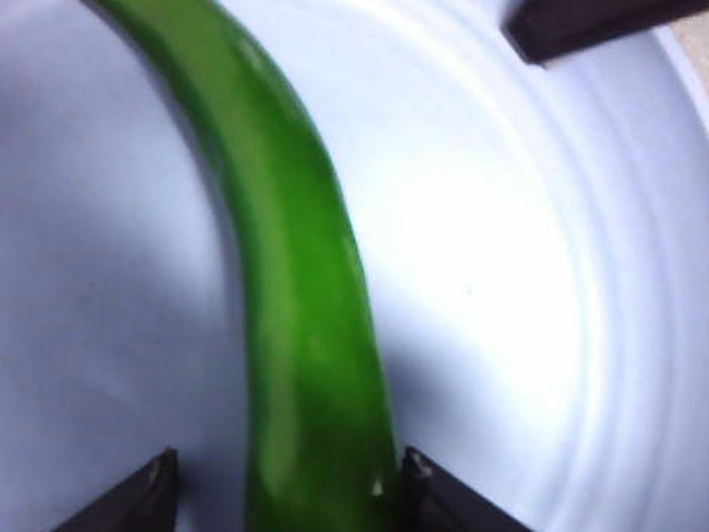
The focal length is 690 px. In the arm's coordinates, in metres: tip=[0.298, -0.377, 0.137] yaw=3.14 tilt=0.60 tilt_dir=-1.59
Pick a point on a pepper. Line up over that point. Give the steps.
Pepper: at (309, 395)
Going straight down, the gripper lands at: (289, 472)
Gap right in the image ~ 0.003 m
Gap up in the image ~ 0.012 m
Image right, in the arm's axes = (cos(yaw), sin(yaw)) = (cos(3.14), sin(3.14)) = (-1.000, 0.002)
Image up, in the arm's axes = (-sin(yaw), cos(yaw)) = (-0.002, -1.000)
Move = gap right * image right + gap up * image up = 0.003 * (-1.000, 0.002) + 0.012 * (-0.002, -1.000) = (-0.003, -0.012) m
Goal = tip + move = (0.298, -0.377) + (-0.003, -0.012) = (0.295, -0.389) m
Distance to move = sqrt((-0.003)**2 + (-0.012)**2) = 0.012 m
Lined up to begin with (within 0.02 m)? 0.012 < 0.02, so yes
